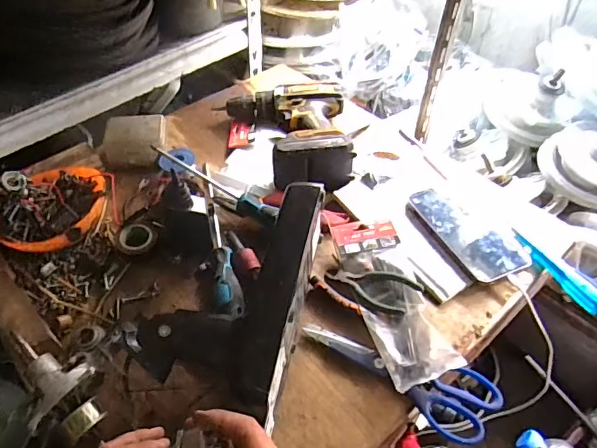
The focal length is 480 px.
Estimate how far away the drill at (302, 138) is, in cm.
74.2
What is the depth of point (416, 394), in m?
0.49
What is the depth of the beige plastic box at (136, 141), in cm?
74.4
